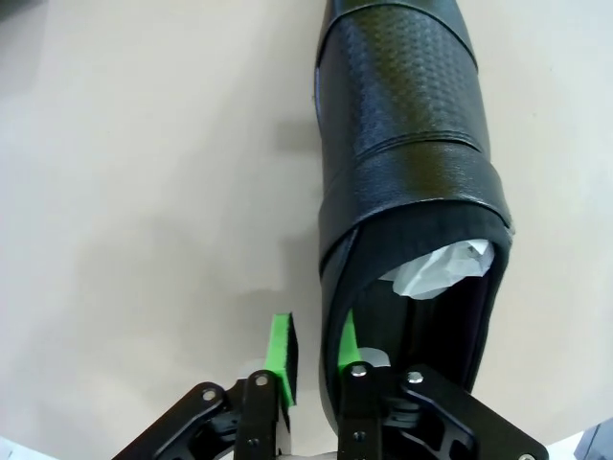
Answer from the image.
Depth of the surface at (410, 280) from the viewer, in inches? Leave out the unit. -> 4.9
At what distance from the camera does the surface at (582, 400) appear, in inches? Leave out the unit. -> 9.2
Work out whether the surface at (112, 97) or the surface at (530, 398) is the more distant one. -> surface at (530, 398)
